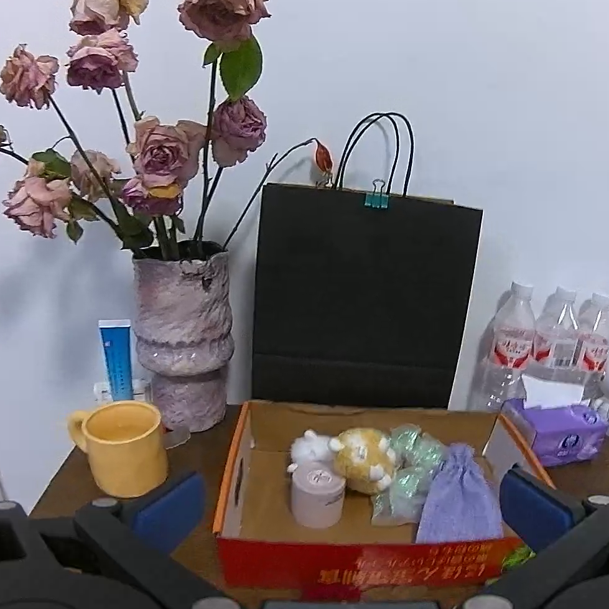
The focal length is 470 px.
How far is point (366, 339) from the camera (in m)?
0.56
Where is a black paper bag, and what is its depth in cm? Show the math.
Position in the image: (362, 291)
Endpoints: (355, 405), (372, 193)
Size in the image = sqrt((372 - 355)^2 + (405 - 193)^2) = 213 px
True size ≈ 25.8 cm
Distance from the camera = focal length * true size / size in the image = 470 * 25.8 / 213 = 56.9 cm
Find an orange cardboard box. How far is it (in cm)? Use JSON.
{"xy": [265, 550], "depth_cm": 35.7}
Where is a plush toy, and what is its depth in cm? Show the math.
Position in the image: (362, 454)
Endpoints: (337, 472), (391, 448)
Size in the image = sqrt((391 - 337)^2 + (472 - 448)^2) = 59 px
True size ≈ 6.0 cm
Distance from the camera = focal length * true size / size in the image = 470 * 6.0 / 59 = 47.8 cm
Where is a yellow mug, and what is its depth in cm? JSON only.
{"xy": [117, 463], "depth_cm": 44.7}
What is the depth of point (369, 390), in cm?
58.0
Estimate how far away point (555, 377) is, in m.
0.67
